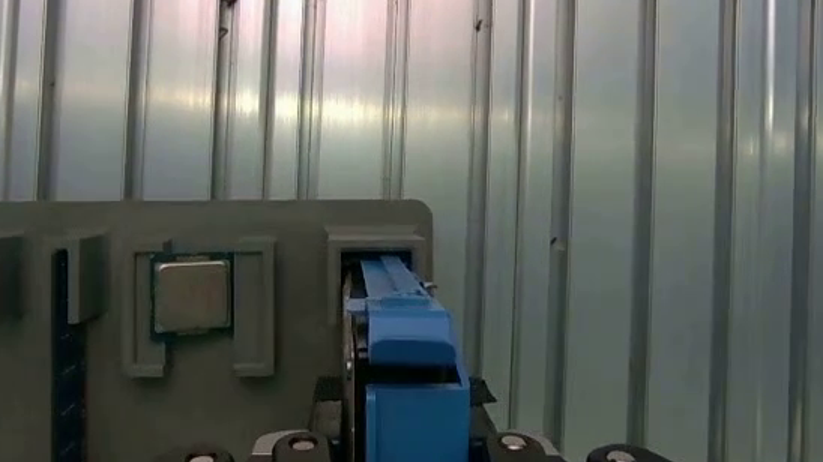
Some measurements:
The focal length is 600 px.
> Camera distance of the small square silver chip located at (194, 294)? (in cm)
25.7
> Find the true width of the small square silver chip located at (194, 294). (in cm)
3.2
